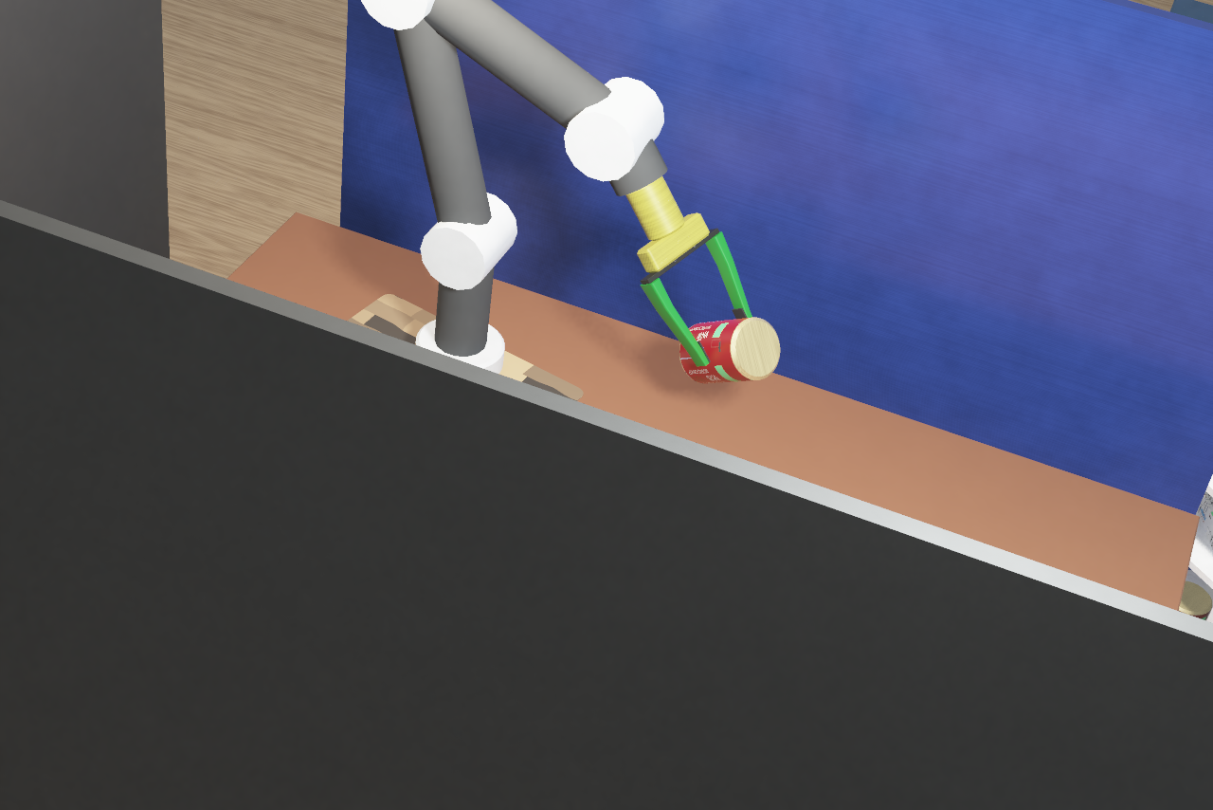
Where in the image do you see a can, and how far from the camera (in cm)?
(733,351), 219.6 cm

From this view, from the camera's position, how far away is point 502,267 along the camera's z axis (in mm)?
2782

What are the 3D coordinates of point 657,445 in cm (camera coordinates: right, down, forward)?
(3.9, 3.1, 146.9)

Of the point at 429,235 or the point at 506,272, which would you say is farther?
the point at 506,272

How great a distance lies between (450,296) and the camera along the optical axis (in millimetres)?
2337

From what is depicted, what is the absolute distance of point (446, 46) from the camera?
216.2 centimetres

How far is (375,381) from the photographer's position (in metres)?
1.543

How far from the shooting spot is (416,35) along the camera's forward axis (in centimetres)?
214.1

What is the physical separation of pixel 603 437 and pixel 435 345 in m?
0.948

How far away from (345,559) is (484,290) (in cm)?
72.0

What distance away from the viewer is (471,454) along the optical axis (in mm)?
1549

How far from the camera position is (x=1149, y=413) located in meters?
2.505

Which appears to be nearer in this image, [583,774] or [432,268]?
[583,774]

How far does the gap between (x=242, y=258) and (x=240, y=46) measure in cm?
93.0

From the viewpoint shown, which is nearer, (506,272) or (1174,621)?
(1174,621)

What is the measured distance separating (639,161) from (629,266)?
542 millimetres

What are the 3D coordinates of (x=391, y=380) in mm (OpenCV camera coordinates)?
(-175, -20, 1536)

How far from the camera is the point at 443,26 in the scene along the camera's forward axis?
2.126m
